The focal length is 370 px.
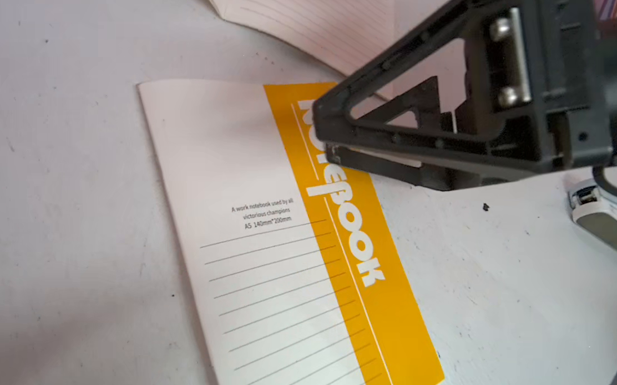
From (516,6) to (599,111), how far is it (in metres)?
0.04

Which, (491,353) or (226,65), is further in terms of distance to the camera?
(491,353)

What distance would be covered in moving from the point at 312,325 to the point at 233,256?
0.06m

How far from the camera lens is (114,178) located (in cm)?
17.6

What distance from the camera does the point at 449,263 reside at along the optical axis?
0.27 meters

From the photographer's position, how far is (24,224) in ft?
0.49

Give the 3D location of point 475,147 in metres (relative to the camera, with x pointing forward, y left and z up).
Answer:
(0.145, -0.061, 0.015)

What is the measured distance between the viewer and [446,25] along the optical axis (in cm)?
14.3

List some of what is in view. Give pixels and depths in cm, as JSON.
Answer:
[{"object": "yellow notebook", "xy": [274, 300], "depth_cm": 19.5}]

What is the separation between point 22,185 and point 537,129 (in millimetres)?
205

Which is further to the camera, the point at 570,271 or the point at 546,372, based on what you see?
the point at 570,271

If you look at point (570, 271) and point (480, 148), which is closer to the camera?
point (480, 148)

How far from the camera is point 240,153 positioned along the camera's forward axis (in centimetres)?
21.7

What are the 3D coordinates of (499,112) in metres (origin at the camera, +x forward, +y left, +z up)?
(0.139, -0.066, 0.026)

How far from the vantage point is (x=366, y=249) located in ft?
0.78

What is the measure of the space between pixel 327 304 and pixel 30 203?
154mm

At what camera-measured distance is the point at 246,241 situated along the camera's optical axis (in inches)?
7.83

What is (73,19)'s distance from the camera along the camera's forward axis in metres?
0.20
